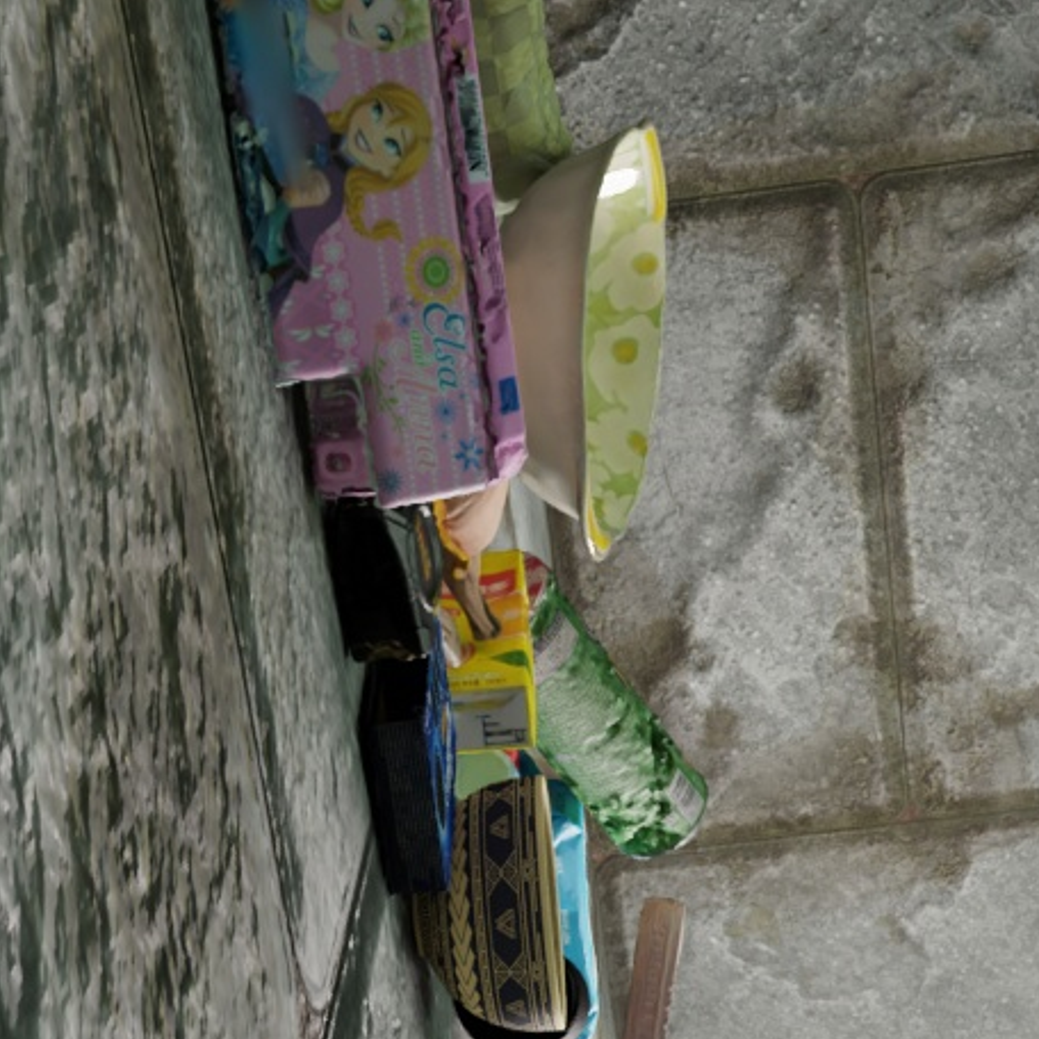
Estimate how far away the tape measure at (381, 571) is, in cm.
82.7
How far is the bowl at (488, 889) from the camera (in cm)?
92.9
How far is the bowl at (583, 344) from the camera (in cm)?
97.7
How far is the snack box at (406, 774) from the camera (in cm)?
89.8
